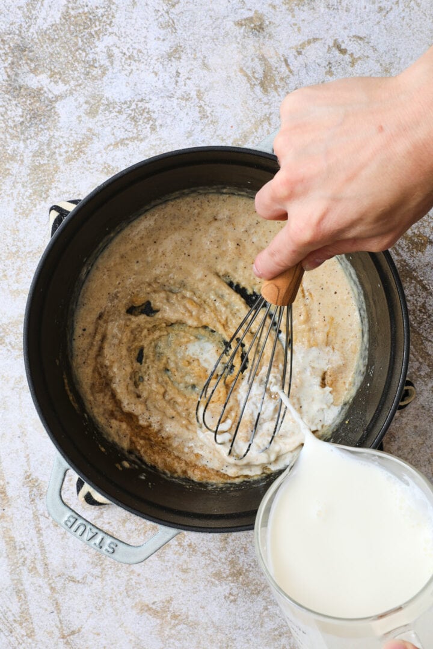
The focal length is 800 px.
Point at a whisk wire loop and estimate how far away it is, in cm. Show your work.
Location: (254, 369)
Edges: (228, 453), (287, 270)
Size in the image = sqrt((287 - 228)^2 + (453 - 270)^2) = 192 px
Physical size ≈ 13.1 cm
Depth = focal length * physical size / size in the image = 800 * 13.1 / 192 = 54.6 cm
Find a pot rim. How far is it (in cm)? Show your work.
Location: (70, 232)
Edges: (57, 229), (374, 447)
Size in the image = sqrt((374 - 57)^2 + (447 - 229)^2) = 385 px
Physical size ≈ 23.0 cm
Depth = focal length * physical size / size in the image = 800 * 23.0 / 385 = 47.8 cm
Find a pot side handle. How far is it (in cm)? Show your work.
Location: (96, 532)
Edges: (47, 493), (149, 556)
Size in the image = sqrt((149 - 47)^2 + (556 - 493)^2) = 120 px
Physical size ≈ 7.6 cm
Depth = focal length * physical size / size in the image = 800 * 7.6 / 120 = 50.7 cm
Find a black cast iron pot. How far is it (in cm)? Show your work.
Location: (57, 364)
Edges: (34, 393), (398, 280)
Size in the image = sqrt((398 - 34)^2 + (393 - 280)^2) = 381 px
Physical size ≈ 24.2 cm
Depth = focal length * physical size / size in the image = 800 * 24.2 / 381 = 50.8 cm
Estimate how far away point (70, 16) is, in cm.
55.3
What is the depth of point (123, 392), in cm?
54.6
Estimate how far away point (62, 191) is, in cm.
55.2
